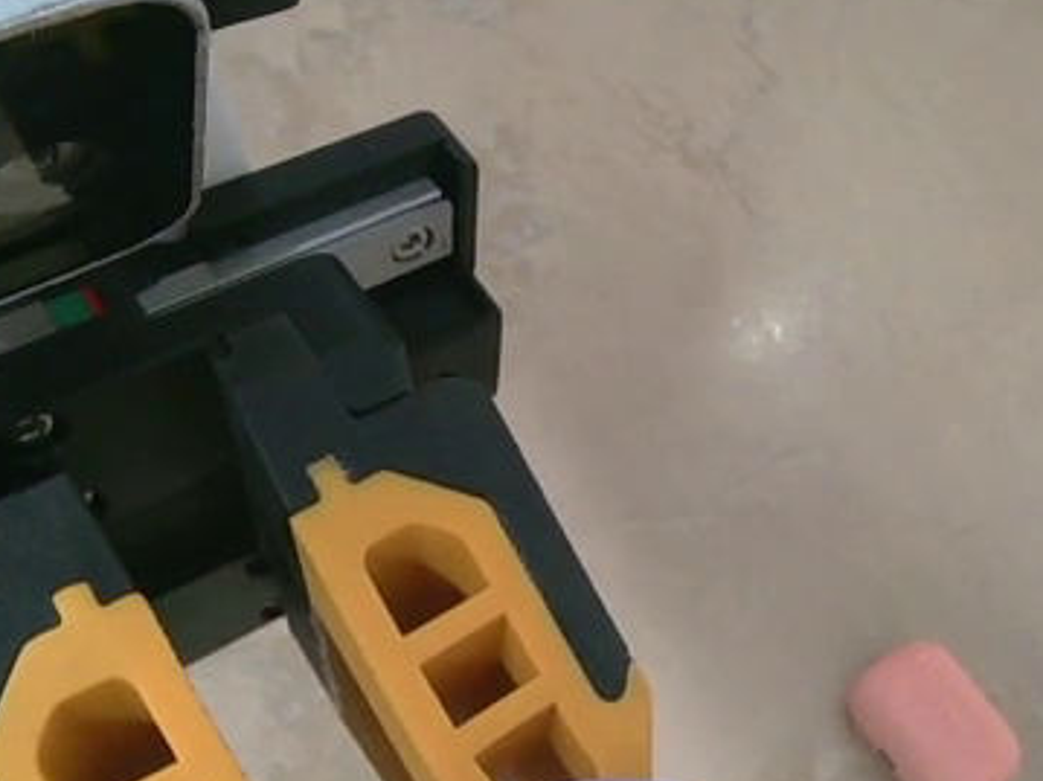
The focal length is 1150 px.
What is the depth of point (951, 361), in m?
0.511
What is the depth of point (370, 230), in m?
0.138
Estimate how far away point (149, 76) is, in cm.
7.4
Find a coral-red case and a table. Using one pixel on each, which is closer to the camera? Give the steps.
Coral-red case: pixel (934, 730), depth: about 40.4 cm
Table: pixel (904, 256), depth: about 53.7 cm
Compare the depths: 40.4 < 53.7
Closer: coral-red case
